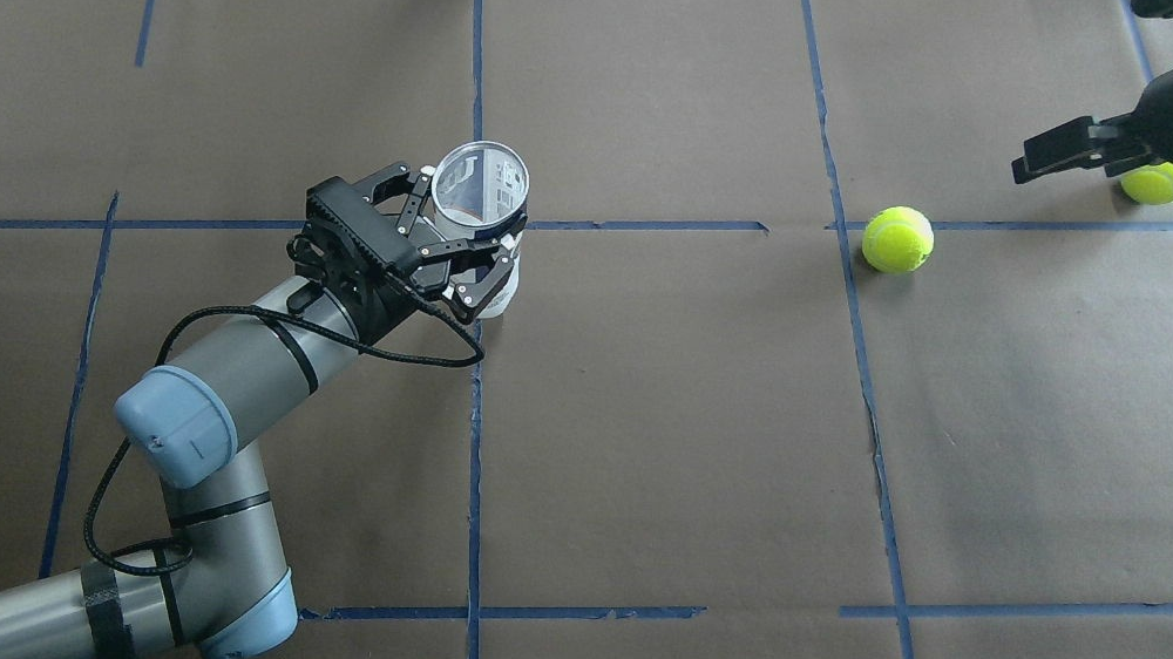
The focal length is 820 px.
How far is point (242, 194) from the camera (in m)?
0.91
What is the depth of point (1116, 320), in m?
0.86
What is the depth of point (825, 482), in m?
0.80
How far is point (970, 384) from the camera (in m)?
0.84
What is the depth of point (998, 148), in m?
0.94
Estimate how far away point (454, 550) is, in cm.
77.7
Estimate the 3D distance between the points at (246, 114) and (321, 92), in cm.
8.9
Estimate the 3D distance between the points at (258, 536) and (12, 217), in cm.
53.0
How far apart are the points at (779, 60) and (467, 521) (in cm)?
65.2
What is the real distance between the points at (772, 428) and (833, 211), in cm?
26.0
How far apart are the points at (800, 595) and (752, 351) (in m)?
0.24
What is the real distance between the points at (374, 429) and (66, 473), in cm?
30.0
